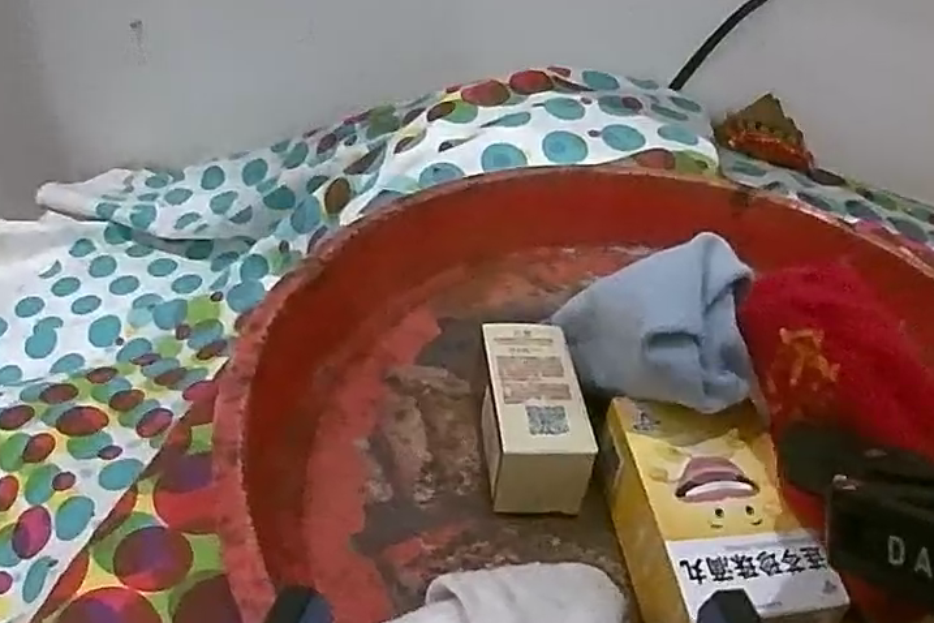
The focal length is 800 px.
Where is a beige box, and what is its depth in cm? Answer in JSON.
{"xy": [536, 417], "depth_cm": 24.4}
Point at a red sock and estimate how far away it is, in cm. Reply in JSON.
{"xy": [852, 349], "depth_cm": 20.8}
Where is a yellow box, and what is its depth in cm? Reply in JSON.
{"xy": [702, 519], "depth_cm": 22.0}
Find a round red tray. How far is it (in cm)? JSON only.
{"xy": [292, 323], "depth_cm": 26.4}
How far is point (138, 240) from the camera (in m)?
0.580
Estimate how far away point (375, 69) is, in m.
0.553
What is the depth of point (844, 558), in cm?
15.3
